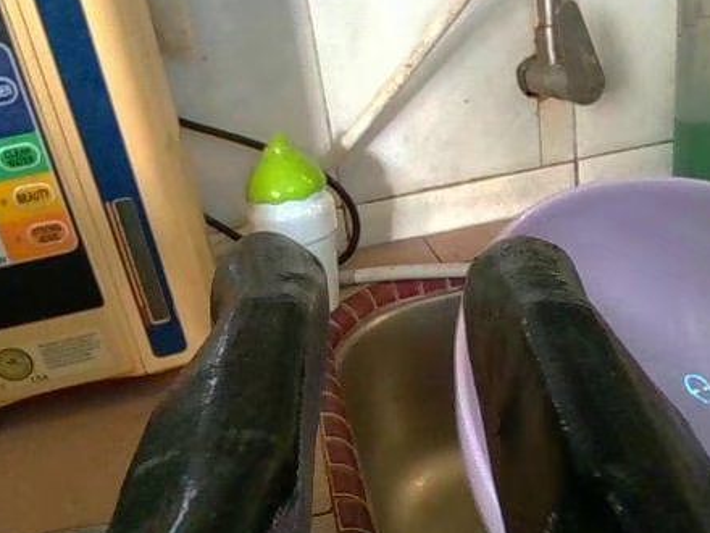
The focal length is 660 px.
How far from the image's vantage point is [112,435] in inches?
13.39

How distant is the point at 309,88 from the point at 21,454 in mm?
302

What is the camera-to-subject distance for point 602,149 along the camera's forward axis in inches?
20.92

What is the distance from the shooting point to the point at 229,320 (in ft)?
0.258

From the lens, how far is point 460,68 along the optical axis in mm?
488

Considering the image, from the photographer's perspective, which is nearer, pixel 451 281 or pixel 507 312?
pixel 507 312

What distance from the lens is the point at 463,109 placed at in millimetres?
500

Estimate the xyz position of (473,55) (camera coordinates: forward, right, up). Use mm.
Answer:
(486, 90, 160)

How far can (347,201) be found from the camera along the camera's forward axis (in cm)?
48.0

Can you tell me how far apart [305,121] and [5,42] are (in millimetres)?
234

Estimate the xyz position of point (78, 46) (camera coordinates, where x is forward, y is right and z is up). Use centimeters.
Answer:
(28.7, -12.5, 9.9)

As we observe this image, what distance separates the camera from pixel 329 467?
299mm

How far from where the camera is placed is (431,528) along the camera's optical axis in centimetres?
42.0

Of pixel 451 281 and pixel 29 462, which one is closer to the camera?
pixel 29 462

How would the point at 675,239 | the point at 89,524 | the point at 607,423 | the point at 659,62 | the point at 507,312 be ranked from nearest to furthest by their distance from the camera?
the point at 607,423, the point at 507,312, the point at 675,239, the point at 89,524, the point at 659,62

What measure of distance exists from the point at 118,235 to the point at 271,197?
100mm

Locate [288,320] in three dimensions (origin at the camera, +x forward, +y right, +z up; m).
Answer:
(0.078, -0.008, -0.006)

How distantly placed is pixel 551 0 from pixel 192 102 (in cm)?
26.6

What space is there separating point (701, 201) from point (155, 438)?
0.213 meters

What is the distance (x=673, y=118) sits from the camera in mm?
511

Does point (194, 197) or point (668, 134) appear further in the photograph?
point (668, 134)

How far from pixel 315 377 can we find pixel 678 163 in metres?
0.523

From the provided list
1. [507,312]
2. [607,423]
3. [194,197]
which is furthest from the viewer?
[194,197]
